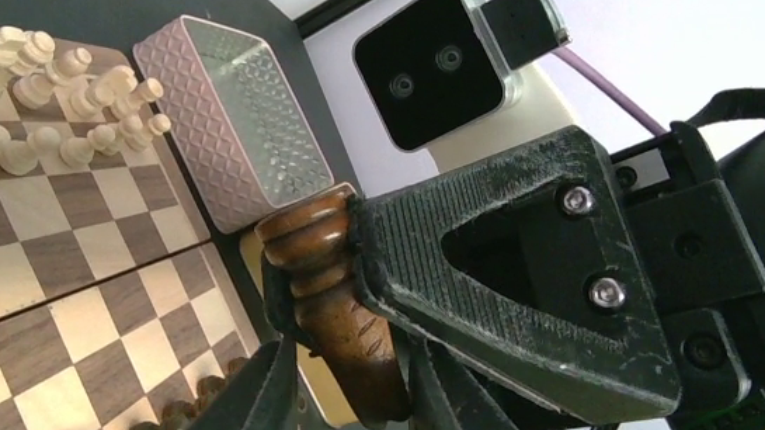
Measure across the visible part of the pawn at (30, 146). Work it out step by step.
Physical size ≈ 2.9 cm
Edge pixels: (5, 169), (53, 128)
Size in pixels = √((53 − 5)² + (169 − 128)²) = 63 px
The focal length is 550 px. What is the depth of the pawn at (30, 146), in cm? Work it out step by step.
Distance from the camera = focal length × physical size / size in pixels = 550 × 2.9 / 63 = 25.3 cm
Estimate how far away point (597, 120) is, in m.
0.783
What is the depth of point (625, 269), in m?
0.116
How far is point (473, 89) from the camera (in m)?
0.167
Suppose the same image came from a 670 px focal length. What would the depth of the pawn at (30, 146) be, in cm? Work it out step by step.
Distance from the camera = focal length × physical size / size in pixels = 670 × 2.9 / 63 = 30.8 cm
